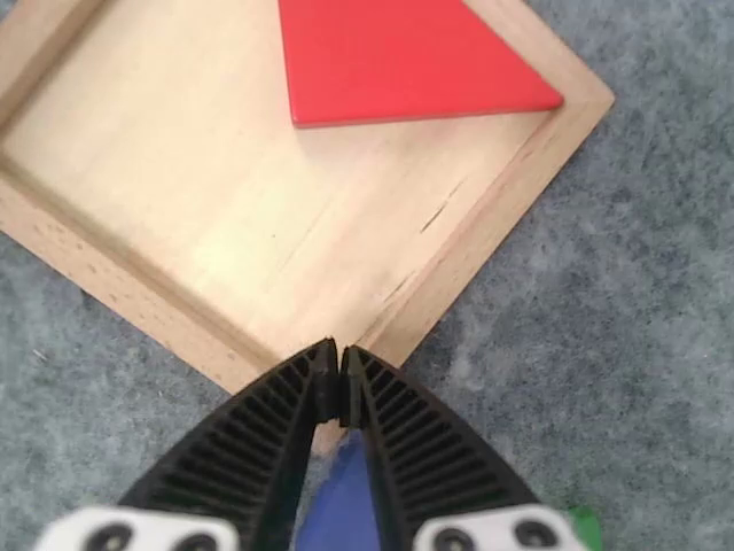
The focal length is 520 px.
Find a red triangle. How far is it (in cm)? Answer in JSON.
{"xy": [401, 59], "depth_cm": 12.6}
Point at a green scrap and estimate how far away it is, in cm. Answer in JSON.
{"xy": [585, 522], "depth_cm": 15.3}
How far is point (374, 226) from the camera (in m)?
0.138
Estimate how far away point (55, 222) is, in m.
0.123
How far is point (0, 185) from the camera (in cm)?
12.0
